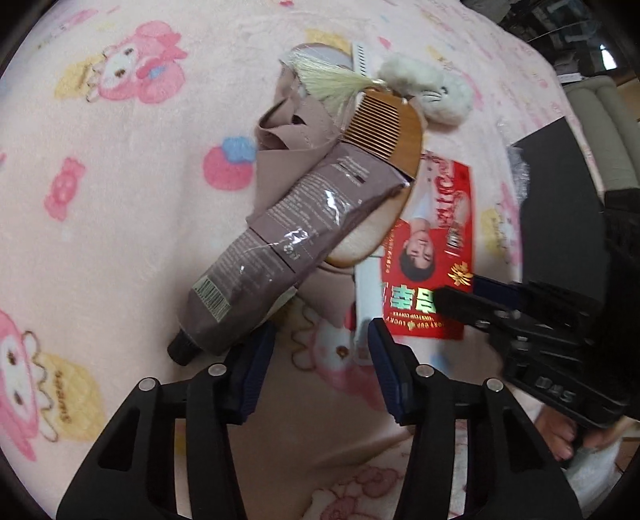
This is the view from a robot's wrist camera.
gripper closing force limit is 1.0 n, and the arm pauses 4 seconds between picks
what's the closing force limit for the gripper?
1.0 n
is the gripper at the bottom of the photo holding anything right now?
no, its jaws are open and there's nothing between them.
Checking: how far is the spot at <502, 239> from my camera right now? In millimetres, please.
about 180mm
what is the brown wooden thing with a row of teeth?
it's a wooden hair comb.
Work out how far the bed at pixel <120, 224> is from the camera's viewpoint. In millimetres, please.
about 83mm
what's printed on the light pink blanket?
cartoon bunnies and sweets
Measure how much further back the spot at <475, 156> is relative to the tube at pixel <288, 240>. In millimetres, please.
about 83mm
